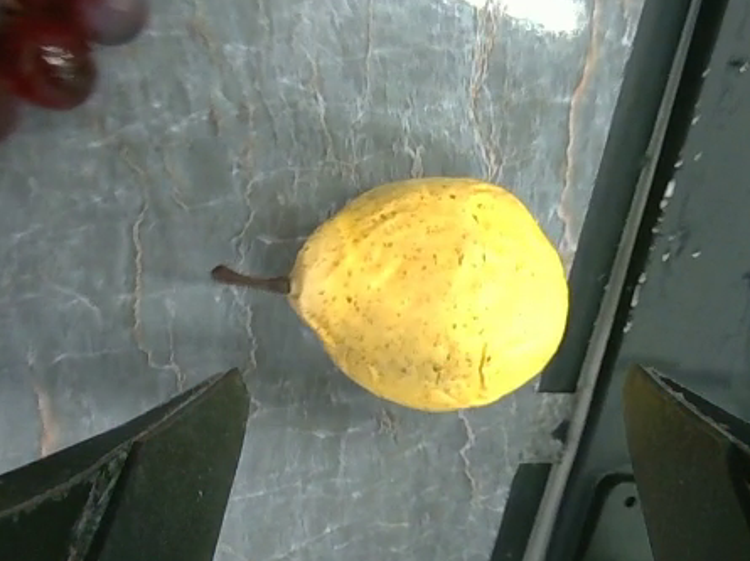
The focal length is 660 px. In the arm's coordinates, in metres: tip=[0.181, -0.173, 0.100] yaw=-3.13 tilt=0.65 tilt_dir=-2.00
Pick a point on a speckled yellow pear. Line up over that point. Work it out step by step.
Speckled yellow pear: at (428, 287)
Spot straight below the gripper: (398, 339)
Error right in the image ≈ 0.008 m
Error up in the image ≈ 0.013 m
Image right, in the arm's axes = (cos(yaw), sin(yaw)) = (cos(-3.13), sin(-3.13)) = (-1.000, -0.012)
Image up, in the arm's axes = (-sin(yaw), cos(yaw)) = (0.012, -1.000)
Move = error right * image right + error up * image up = 0.008 * (-1.000, -0.012) + 0.013 * (0.012, -1.000) = (-0.008, -0.013) m
Goal = tip + move = (0.181, -0.173) + (-0.008, -0.013) = (0.173, -0.186) m
Length of the move = sqrt((-0.008)^2 + (-0.013)^2) = 0.015 m
Lined up before moving (within 0.02 m)? 0.015 < 0.02, so yes
